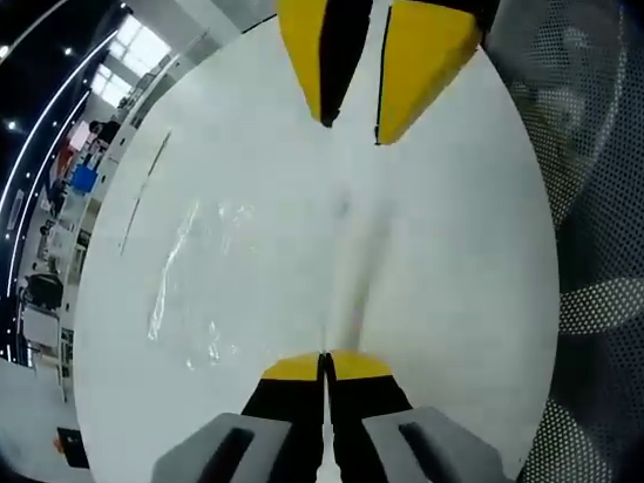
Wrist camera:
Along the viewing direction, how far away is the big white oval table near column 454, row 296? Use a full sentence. From where the picture was taken, the big white oval table near column 454, row 296 is about 12.3 centimetres away.
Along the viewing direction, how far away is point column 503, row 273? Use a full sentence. From where the picture was taken, point column 503, row 273 is about 11.2 centimetres away.
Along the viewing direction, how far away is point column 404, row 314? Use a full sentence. From where the picture was taken, point column 404, row 314 is about 13.3 centimetres away.
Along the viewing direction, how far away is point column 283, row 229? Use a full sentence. From where the picture was taken, point column 283, row 229 is about 19.7 centimetres away.
